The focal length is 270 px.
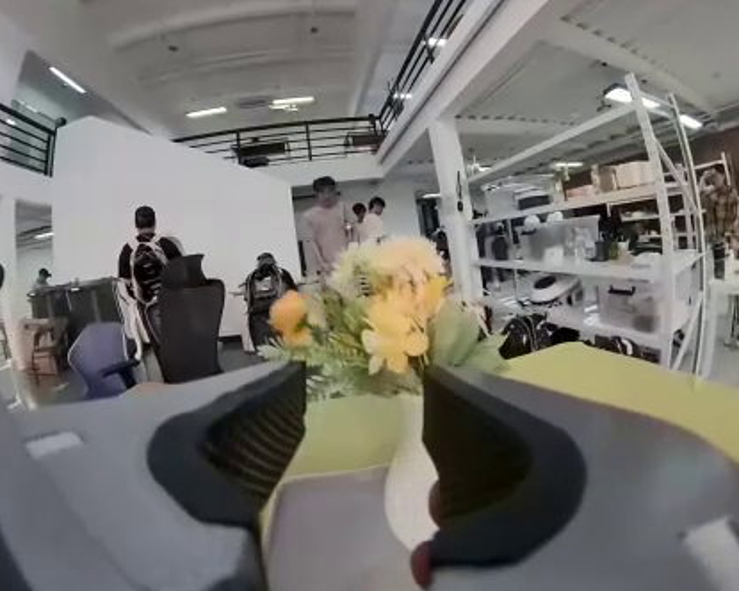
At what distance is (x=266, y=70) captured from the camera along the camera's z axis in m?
5.118

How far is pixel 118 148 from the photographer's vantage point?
241.7 centimetres

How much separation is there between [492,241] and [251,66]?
706.4 cm

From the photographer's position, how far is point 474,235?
2.780 metres

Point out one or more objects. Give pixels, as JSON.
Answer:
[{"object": "flower", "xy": [381, 308]}]

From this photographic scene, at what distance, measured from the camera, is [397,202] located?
19.281 ft

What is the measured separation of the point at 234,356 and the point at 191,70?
22.510 feet

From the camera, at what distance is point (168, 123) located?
19.468ft

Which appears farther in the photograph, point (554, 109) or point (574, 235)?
point (554, 109)

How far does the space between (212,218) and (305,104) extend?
623.1cm

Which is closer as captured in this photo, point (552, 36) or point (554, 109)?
point (552, 36)

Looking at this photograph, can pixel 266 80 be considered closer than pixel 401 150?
No

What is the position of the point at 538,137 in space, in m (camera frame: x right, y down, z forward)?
(2.919, -2.512, 3.613)

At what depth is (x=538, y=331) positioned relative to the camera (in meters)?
1.675

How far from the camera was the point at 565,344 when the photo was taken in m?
0.690

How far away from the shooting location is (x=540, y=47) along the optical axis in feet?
5.082

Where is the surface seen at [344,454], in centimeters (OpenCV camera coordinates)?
(-4.3, 29.4, 47.8)

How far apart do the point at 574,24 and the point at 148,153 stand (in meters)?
4.927
